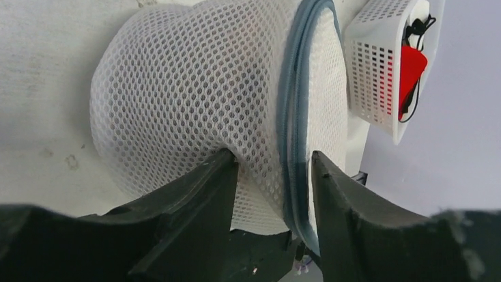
[request] Work out how far the white basket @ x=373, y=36 is from the camera's viewpoint. Measure in cm. Leave out the unit.
[reply] 45.1
[request] left/right distance from the fingertips to the white basket
Measure in cm. Leave out the unit. Positive means left.
[reply] -14.1
[request] Fingertips to the laundry bag @ x=220, y=76, what's the distance in cm? Leave out the unit.
[reply] 4.6
